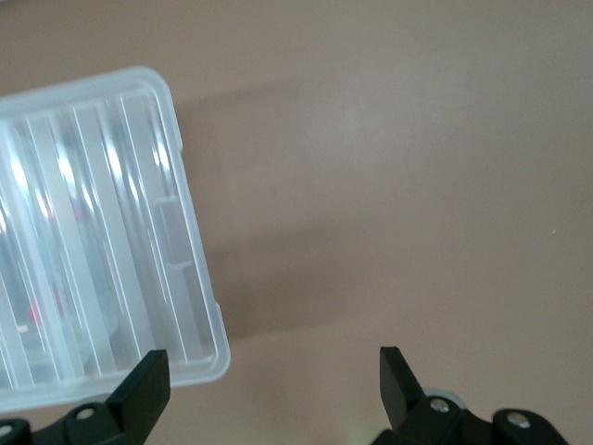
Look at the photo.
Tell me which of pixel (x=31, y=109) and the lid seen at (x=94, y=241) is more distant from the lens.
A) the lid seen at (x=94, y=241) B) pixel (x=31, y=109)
A)
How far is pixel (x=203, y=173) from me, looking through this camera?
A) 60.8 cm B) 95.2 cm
A)
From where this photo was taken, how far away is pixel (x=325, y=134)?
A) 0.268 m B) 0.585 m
B)
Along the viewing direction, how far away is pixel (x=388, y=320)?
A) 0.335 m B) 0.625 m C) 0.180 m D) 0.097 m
B)
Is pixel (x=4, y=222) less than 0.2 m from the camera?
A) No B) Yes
A)
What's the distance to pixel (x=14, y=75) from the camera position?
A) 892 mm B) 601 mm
B)
